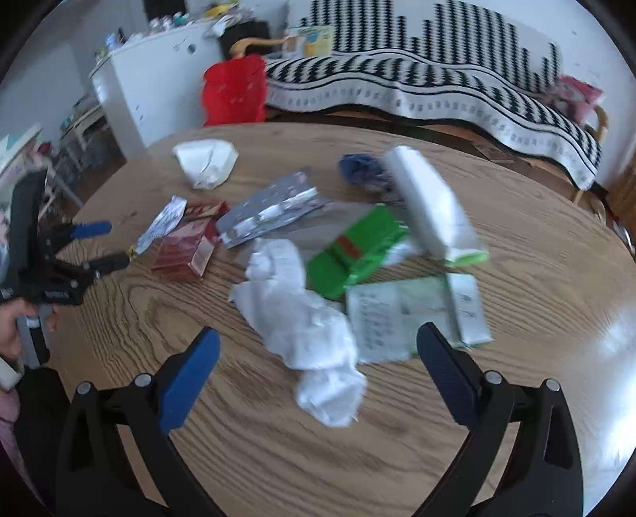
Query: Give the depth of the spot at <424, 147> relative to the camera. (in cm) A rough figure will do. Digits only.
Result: 31
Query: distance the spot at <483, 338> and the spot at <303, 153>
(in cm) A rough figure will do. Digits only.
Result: 31
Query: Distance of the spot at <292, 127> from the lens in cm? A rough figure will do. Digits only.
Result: 38
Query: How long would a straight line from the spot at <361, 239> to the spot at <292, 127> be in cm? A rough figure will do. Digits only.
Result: 31
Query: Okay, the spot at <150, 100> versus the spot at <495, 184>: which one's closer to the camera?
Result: spot at <495, 184>
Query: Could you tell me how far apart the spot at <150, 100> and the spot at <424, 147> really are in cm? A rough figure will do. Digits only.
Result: 130
